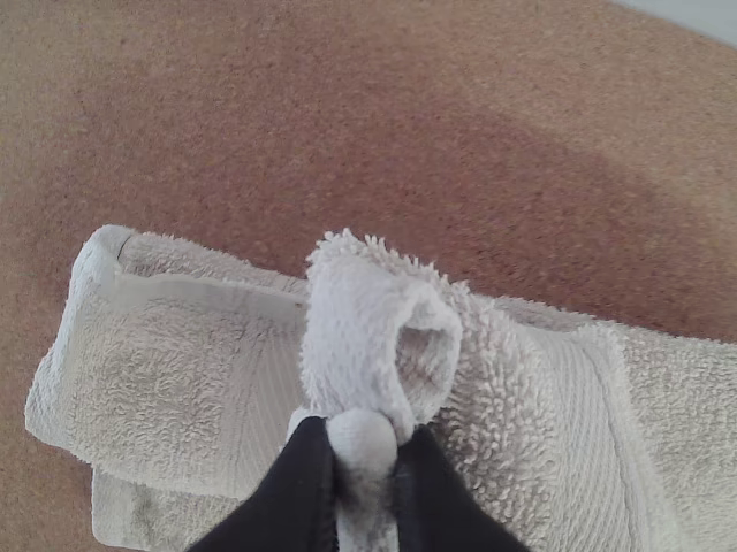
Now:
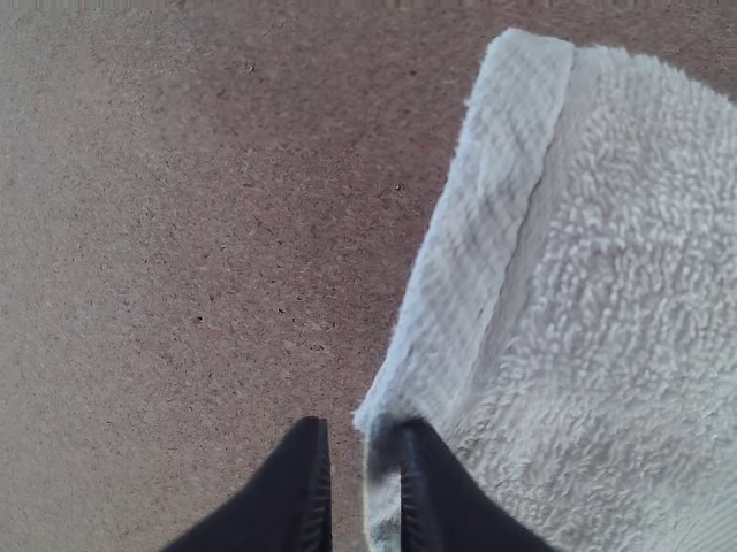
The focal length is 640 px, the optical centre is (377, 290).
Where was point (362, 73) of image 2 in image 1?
[42, 194]
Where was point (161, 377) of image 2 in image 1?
out of view
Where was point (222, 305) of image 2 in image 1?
out of view
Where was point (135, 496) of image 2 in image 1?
out of view
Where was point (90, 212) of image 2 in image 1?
out of view
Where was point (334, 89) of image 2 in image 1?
[29, 205]
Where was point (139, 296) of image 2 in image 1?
out of view
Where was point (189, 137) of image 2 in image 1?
out of view
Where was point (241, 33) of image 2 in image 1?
out of view
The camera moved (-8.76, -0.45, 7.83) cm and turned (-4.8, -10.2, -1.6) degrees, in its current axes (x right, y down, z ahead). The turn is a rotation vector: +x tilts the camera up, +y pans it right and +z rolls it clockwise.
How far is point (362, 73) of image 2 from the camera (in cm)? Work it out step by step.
Match in image 1: (42, 194)
Lens distortion: too large to triangulate
Depth by eye: about 15.4 cm
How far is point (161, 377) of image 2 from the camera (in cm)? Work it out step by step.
Match in image 1: out of view, so can't triangulate
Depth by eye: about 17.3 cm
